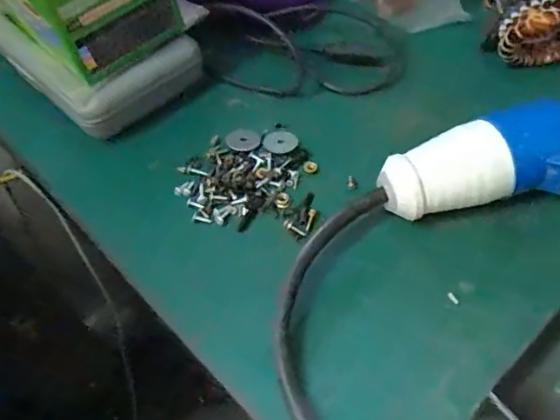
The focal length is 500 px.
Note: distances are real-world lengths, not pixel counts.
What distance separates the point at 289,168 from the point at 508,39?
0.23 meters

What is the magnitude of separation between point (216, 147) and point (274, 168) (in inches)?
2.20

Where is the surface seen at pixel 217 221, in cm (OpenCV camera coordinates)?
(-4.6, 0.8, 38.4)

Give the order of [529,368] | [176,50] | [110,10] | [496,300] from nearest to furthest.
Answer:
[529,368], [496,300], [110,10], [176,50]

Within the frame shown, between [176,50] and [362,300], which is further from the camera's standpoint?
[176,50]

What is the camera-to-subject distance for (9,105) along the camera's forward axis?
55.9 centimetres

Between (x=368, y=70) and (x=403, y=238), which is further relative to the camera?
(x=368, y=70)

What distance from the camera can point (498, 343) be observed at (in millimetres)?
322

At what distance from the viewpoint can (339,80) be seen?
0.47 meters

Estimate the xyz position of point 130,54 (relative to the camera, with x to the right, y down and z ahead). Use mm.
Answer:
(-127, -133, 427)

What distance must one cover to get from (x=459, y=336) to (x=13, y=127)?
499 mm

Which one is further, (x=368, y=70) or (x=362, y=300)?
(x=368, y=70)

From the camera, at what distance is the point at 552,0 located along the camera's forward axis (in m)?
0.41

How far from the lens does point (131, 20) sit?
16.38 inches

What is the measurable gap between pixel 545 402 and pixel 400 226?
141 millimetres

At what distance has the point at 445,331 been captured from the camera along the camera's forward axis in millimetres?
332

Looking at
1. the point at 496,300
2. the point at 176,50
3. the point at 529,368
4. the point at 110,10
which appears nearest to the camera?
the point at 529,368

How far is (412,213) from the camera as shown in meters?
0.35

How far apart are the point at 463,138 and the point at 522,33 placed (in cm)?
15.1

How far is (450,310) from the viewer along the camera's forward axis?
0.34 m

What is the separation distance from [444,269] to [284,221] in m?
0.12

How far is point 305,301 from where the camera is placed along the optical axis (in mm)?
333

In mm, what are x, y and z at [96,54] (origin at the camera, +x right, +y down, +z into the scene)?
(-145, -124, 400)
